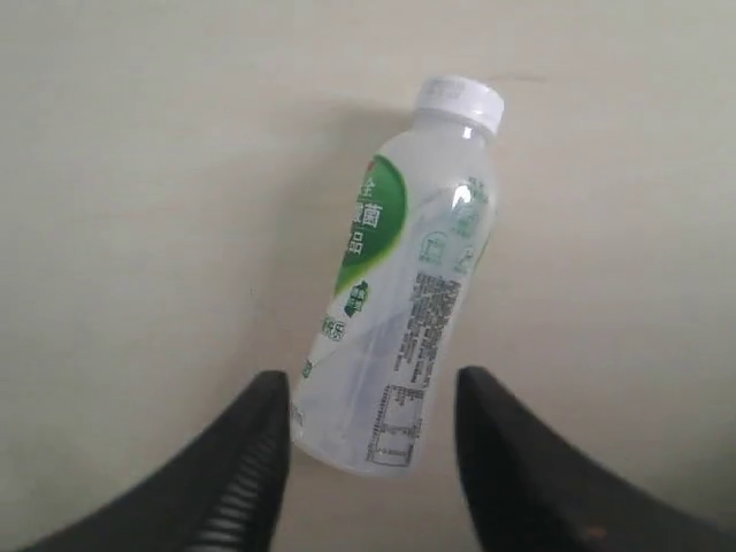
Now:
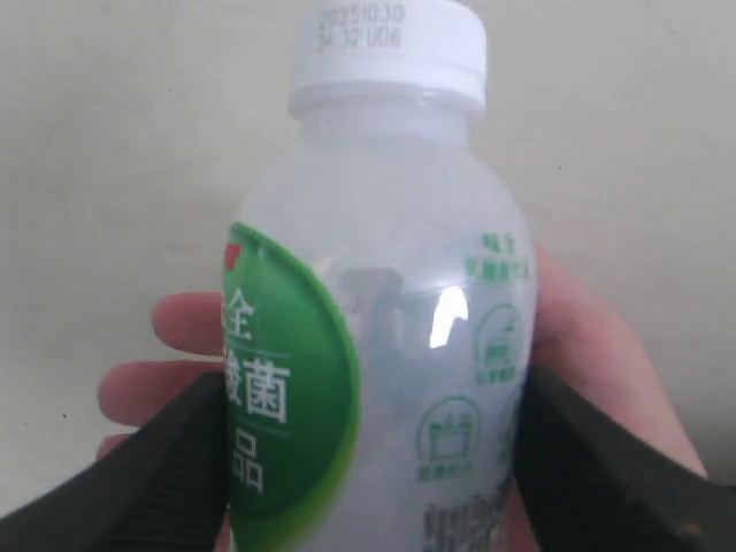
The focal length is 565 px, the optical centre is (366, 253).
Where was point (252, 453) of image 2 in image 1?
moved
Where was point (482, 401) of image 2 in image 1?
moved
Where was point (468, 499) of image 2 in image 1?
moved
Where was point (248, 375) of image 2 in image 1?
moved
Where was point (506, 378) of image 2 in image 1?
moved
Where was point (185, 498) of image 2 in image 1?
on the gripper
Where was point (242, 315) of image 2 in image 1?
moved
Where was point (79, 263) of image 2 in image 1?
out of view
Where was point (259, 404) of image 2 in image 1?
moved
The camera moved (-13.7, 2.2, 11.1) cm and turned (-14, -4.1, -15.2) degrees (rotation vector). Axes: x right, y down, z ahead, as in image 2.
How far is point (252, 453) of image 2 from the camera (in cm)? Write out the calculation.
In image 1: it moved, so can't triangulate
Depth: about 9.7 cm
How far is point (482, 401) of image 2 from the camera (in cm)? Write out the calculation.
In image 1: it moved, so can't triangulate
Depth: about 9.6 cm
